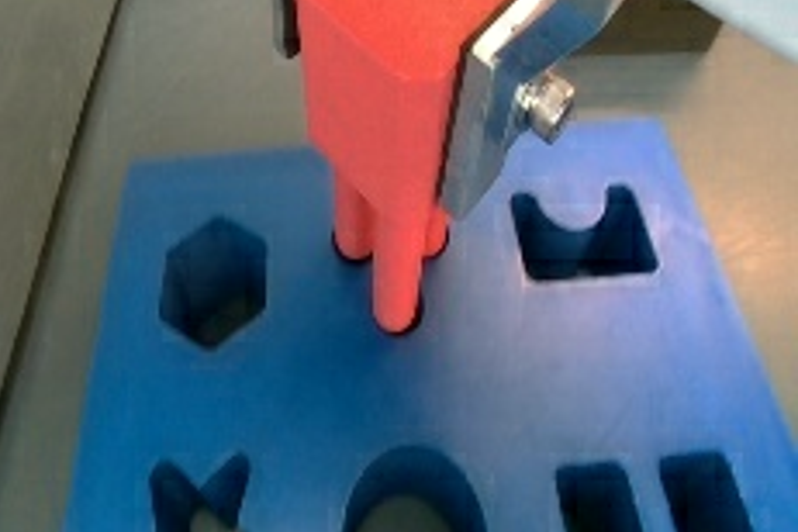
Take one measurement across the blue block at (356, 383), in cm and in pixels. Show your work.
Real size: about 22.8 cm
Edge pixels: (91, 383), (765, 383)
Apparent size = 765 - 91 = 674 px
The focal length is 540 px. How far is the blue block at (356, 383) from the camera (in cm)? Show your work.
Depth = focal length * real size / apparent size = 540 * 22.8 / 674 = 18.3 cm
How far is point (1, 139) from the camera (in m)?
0.259
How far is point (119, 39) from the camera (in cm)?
34.5
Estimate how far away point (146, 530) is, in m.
0.164
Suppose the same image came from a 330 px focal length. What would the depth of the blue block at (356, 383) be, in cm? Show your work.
Depth = focal length * real size / apparent size = 330 * 22.8 / 674 = 11.2 cm
